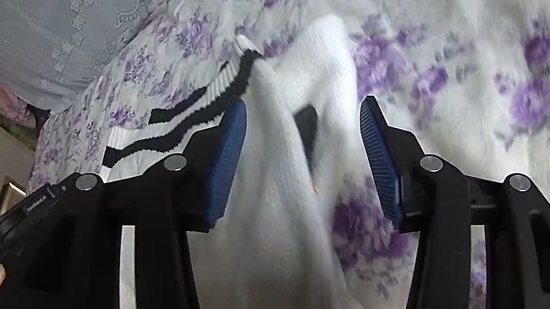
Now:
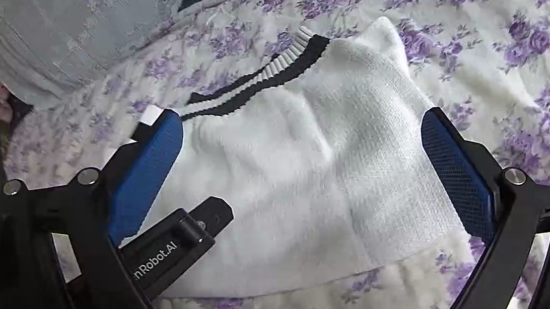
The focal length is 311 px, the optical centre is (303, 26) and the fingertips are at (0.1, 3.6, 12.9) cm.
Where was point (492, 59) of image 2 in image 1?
[492, 110]
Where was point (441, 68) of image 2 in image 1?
[410, 115]
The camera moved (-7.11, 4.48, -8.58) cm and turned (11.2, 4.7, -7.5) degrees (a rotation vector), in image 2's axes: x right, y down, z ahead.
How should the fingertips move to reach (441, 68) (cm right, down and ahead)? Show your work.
Match in image 1: (410, 115)
Lens distortion: large, but it mostly cancels out here
With the camera's turn undone = (410, 115) rotated by (-11.2, -4.7, 7.5) degrees = (373, 195)
Disparity in y = 195 − 68 = 127 px
Pixels from centre = 195 − 26 = 169 px
Depth = (focal length × move down − pixels from centre × move ahead) / disparity = (311 × 4.48 − 169 × (-8.58)) / 127 = (1393.28 − (-1450.02)) / 127 = 2843.3 / 127 = 22.4 cm
Right of the camera ≈ 10.8 cm
Down from the camera ≈ 3.3 cm
From the fingertips = (right, down, depth) − fingertips = (10.8, 3.3, 22.4) − (0.1, 3.6, 12.9) = (10.7, -0.3, 9.5) cm
Would the fingertips close on that exact spot? no
